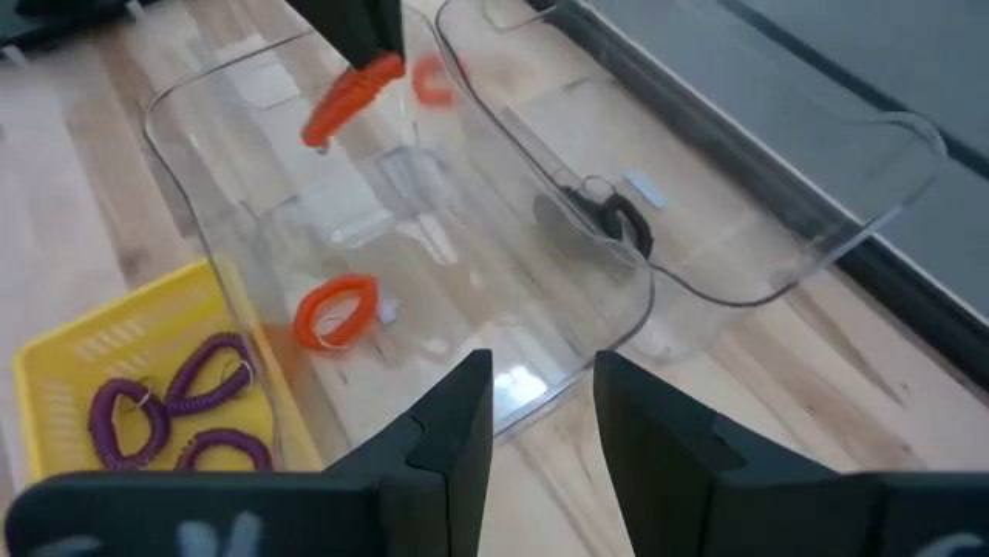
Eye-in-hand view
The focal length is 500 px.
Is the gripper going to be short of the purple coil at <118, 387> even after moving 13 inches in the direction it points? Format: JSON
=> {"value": false}
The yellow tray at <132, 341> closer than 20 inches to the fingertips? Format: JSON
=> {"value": true}
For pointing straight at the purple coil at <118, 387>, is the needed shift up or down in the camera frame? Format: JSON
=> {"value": "down"}
